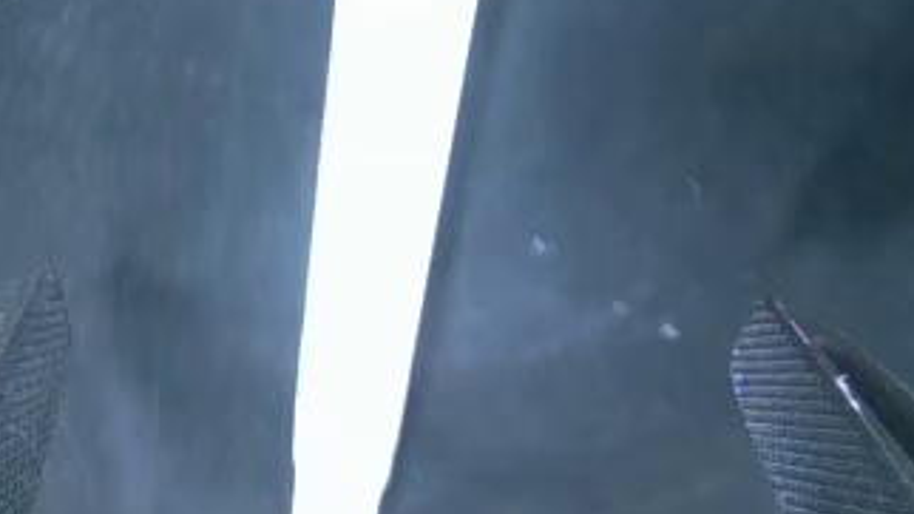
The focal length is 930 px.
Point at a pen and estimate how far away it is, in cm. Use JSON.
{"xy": [387, 217], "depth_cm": 13.2}
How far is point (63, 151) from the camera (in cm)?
12.6
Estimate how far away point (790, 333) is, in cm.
11.4
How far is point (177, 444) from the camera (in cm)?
16.1
